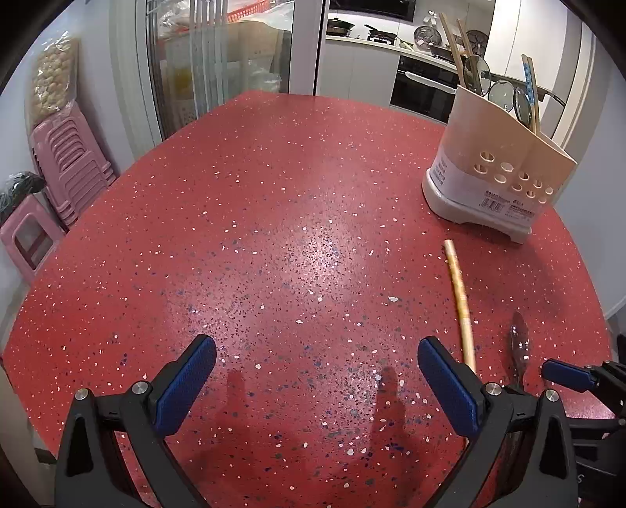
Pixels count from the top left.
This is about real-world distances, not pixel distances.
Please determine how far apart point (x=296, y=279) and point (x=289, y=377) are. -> 6.7 cm
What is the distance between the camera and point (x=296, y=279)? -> 16.5 cm
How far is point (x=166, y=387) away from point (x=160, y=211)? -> 19.6 cm
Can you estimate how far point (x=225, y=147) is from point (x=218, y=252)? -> 19.2 cm
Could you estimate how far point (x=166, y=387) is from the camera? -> 6.4 cm
